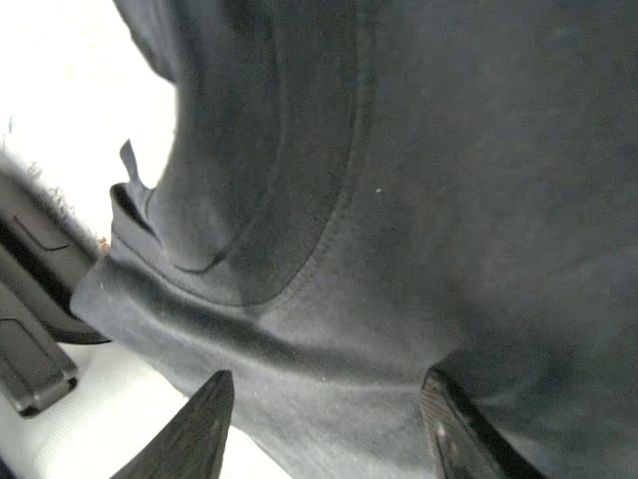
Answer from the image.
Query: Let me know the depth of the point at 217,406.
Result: 0.085 meters.
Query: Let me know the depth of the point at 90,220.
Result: 0.202 meters.
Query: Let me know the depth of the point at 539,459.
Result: 0.083 meters.
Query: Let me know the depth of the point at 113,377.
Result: 0.161 meters.
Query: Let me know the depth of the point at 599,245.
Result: 0.064 meters.
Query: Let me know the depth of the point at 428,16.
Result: 0.060 meters.
